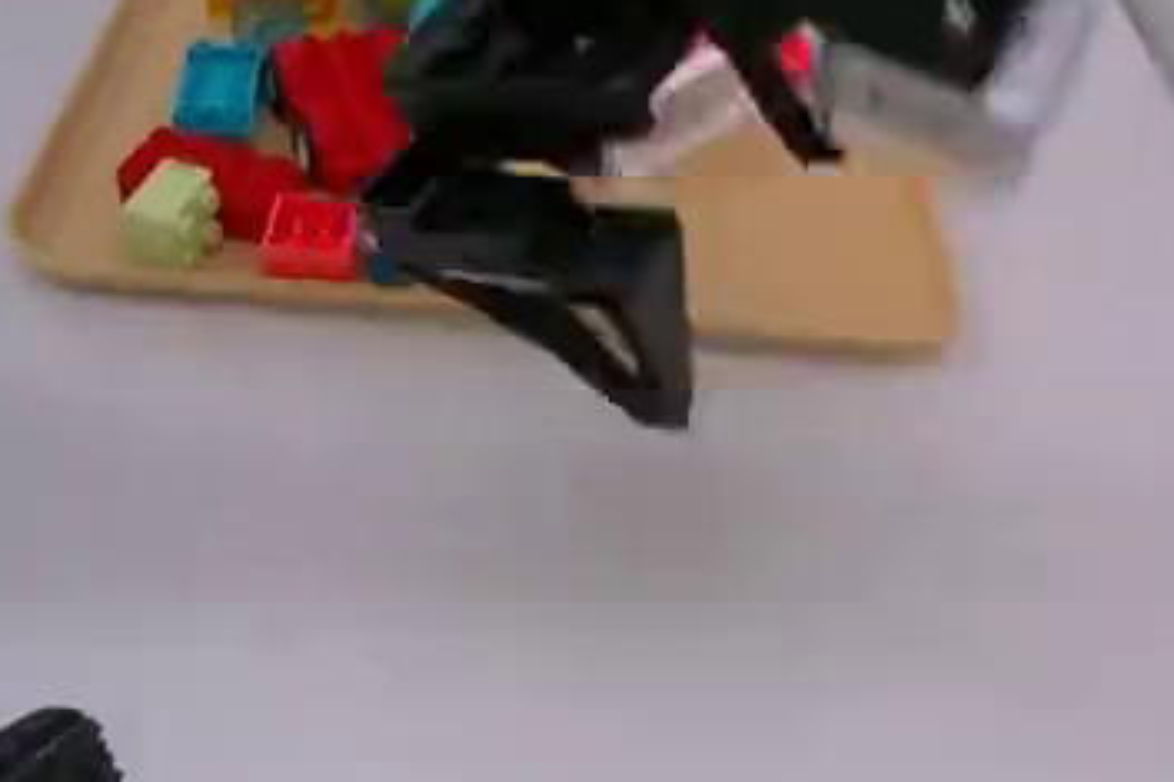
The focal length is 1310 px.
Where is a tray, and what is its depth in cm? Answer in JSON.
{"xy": [829, 264], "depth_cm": 57.5}
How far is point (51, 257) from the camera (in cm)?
48.7
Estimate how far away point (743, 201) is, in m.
0.596
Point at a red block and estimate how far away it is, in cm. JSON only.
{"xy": [310, 241], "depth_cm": 49.2}
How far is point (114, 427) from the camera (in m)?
0.443
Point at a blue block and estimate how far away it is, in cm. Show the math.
Location: (221, 74)
Endpoints: (182, 80), (261, 96)
Apparent size = sqrt((261 - 182)^2 + (96 - 80)^2) = 81 px
True size ≈ 3.4 cm
Depth = focal length * true size / apparent size = 1310 * 3.4 / 81 = 55.0 cm
